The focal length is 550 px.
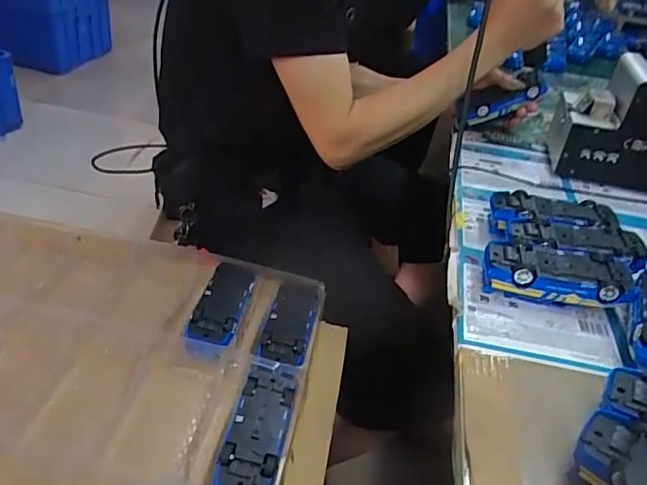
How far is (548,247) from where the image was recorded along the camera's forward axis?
21.31 inches

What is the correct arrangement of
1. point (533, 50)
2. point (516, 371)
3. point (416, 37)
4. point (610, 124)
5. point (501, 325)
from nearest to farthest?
point (516, 371)
point (501, 325)
point (610, 124)
point (533, 50)
point (416, 37)

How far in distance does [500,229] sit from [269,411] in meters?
0.311

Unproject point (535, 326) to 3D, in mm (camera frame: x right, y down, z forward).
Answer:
(194, 77, 502)

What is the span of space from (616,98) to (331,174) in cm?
40.4

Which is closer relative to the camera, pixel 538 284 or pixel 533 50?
pixel 538 284

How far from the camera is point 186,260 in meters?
0.732

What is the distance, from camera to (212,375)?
1.937ft

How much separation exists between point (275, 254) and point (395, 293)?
0.695ft

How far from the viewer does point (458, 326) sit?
1.653 feet

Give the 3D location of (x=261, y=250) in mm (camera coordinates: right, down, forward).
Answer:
(-104, 14, 917)

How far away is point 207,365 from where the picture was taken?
587mm

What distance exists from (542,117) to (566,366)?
62.3 centimetres

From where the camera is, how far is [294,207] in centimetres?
87.2

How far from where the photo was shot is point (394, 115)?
736mm

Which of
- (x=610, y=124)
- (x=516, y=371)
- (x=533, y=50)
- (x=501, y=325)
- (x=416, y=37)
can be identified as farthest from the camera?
(x=416, y=37)

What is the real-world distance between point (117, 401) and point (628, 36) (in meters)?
1.625

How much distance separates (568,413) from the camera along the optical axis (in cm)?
41.9

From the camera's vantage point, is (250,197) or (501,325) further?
(250,197)

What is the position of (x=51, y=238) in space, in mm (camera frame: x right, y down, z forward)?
(-364, -6, 730)

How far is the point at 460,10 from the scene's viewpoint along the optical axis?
5.509 ft

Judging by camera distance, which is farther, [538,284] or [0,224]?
[0,224]

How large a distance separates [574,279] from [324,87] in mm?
463
